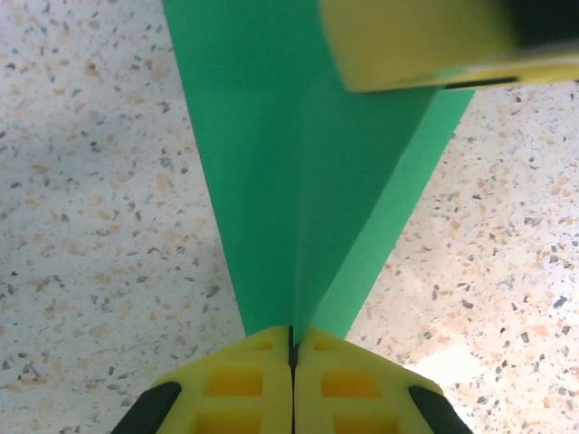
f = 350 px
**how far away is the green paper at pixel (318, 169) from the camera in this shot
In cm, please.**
10 cm

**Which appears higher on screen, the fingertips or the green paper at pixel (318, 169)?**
the green paper at pixel (318, 169)

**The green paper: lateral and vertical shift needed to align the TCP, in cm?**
1 cm to the right, 4 cm up

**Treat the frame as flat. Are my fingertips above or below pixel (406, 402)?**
above

